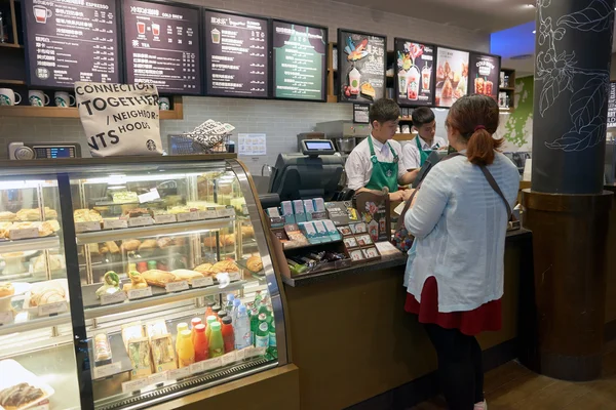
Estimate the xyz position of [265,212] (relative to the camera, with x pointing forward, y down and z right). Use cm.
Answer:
(222, 4, -20)

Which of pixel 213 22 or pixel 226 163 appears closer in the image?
pixel 226 163

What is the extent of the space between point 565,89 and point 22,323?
119 inches

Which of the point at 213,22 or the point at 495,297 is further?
the point at 213,22

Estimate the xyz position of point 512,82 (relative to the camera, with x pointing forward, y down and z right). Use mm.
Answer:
(7184, -1901, 3174)

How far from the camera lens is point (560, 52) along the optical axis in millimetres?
2785

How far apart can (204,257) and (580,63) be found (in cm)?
246

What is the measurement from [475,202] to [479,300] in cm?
47

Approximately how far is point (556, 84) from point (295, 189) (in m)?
1.76

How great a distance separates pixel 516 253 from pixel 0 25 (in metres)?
4.30

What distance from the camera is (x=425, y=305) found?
220 cm

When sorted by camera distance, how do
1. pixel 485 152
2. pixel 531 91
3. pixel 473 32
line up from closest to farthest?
pixel 485 152 → pixel 473 32 → pixel 531 91

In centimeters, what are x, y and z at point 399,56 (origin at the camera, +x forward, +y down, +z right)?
(563, -180, 112)

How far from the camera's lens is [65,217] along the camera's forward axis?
174 cm

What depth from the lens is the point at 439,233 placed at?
2137mm

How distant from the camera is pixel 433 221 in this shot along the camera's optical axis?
2082 millimetres

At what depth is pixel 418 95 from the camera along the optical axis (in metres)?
5.88

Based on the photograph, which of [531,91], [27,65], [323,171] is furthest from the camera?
[531,91]

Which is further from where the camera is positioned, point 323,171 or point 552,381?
point 552,381

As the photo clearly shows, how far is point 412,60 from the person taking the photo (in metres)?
5.76

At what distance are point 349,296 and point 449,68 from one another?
15.7ft

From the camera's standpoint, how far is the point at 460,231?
2.06m

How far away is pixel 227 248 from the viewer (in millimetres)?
2418
